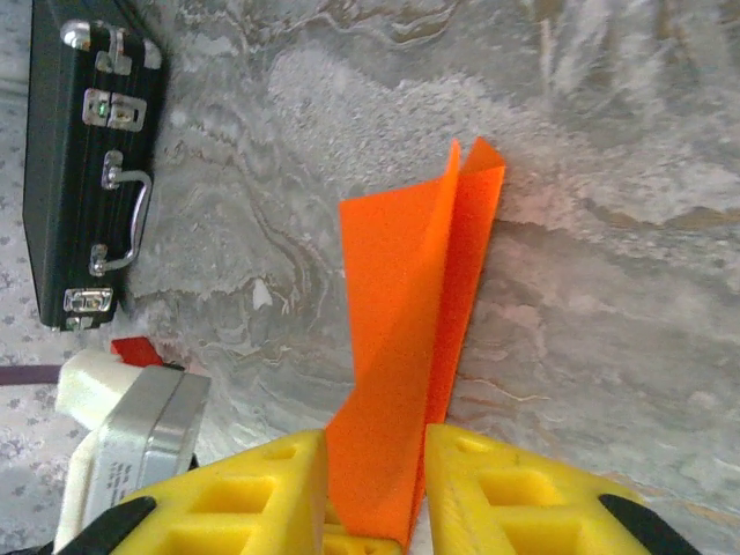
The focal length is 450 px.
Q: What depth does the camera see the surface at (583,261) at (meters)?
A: Roughly 0.130 m.
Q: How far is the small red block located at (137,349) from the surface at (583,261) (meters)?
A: Roughly 0.391 m.
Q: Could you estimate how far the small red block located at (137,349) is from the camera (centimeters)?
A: Roughly 40.3 cm.
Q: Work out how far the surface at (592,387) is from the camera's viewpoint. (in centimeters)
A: Roughly 13.0 cm.
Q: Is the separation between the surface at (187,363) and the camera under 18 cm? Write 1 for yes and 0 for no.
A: 0
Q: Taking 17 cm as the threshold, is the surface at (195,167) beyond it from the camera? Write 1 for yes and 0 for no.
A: 1
